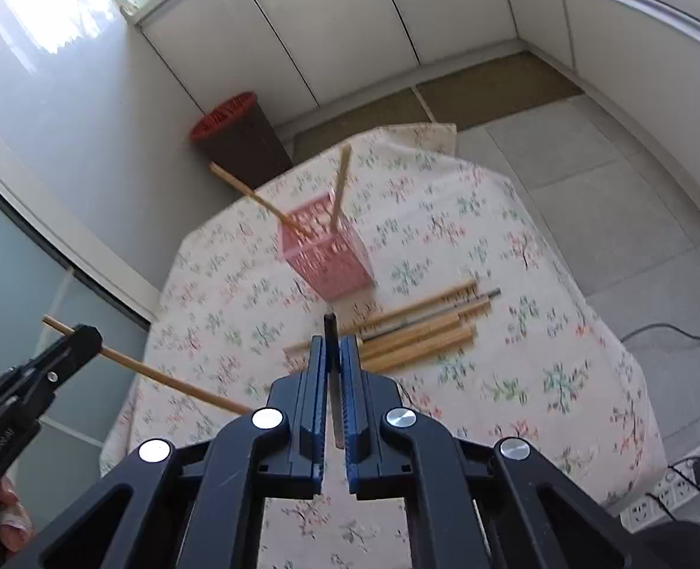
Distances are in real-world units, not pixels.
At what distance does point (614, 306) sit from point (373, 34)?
108.4 centimetres

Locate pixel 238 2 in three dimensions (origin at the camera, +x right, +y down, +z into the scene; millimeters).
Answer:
(-356, -907, 869)

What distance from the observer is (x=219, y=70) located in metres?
1.06

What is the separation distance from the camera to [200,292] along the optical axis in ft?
1.93

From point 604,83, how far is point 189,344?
1085 millimetres

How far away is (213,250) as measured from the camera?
638 millimetres

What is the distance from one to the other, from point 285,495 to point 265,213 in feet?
1.95

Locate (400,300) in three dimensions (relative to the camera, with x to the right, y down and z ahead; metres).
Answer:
(0.058, 0.018, 0.413)

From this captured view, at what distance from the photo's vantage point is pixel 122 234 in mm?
727

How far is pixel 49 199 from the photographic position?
1.445ft

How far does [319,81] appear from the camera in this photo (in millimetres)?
1149

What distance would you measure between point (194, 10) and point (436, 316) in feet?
3.97

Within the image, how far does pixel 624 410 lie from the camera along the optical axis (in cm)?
23.9

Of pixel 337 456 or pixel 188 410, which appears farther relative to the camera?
pixel 188 410

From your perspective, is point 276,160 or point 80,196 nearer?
point 80,196

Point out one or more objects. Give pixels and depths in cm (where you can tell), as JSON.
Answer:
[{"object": "black chopstick", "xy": [329, 326]}, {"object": "tabletop", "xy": [546, 400], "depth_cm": 28.3}, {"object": "pink basket", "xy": [334, 264], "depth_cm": 40.8}]

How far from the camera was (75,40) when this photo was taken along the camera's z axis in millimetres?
596
